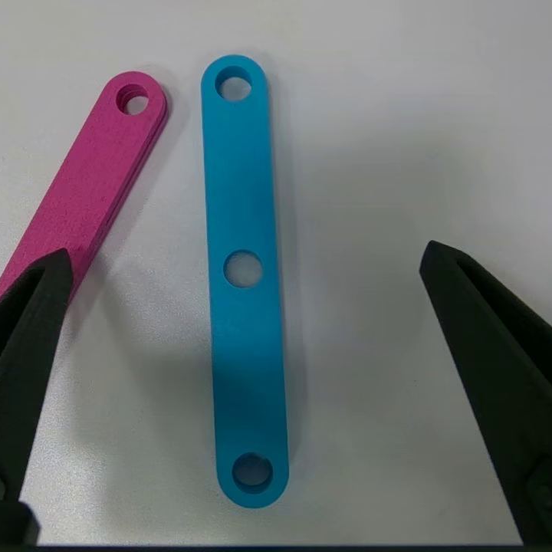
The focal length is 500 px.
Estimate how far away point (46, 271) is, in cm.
11.2
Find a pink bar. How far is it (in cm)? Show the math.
Position in the image: (80, 205)
Edges: (49, 187), (112, 222)
Span in pixels = √((112 - 49)² + (222 - 187)²) = 72 px
Physical span ≈ 1.9 cm
Distance from the camera = focal length × physical span / span in pixels = 500 × 1.9 / 72 = 13.2 cm
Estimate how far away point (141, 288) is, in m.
0.14
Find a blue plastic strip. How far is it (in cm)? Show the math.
Position in the image: (247, 319)
Edges: (234, 55), (254, 507)
Span in pixels = √((254 - 234)² + (507 - 55)²) = 452 px
Physical span ≈ 11.7 cm
Distance from the camera = focal length × physical span / span in pixels = 500 × 11.7 / 452 = 12.9 cm
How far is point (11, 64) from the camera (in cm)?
14.8
